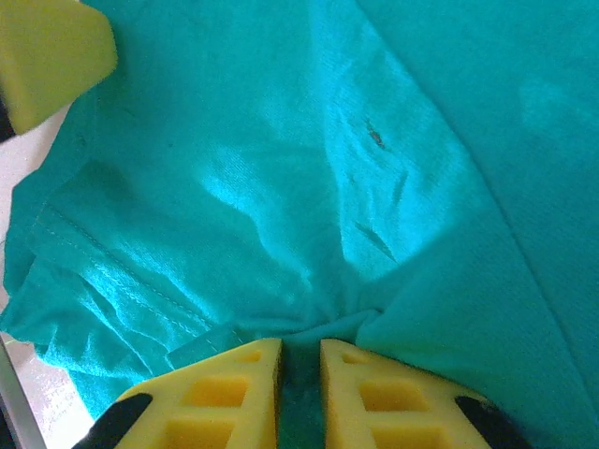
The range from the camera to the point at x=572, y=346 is 64mm.
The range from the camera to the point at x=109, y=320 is 135mm.
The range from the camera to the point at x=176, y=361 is 114mm.
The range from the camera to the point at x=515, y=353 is 66mm.
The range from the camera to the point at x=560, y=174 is 64mm.
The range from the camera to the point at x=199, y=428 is 59mm.
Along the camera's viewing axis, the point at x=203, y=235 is 110mm out.
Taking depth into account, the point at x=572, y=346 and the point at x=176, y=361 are 101mm apart.
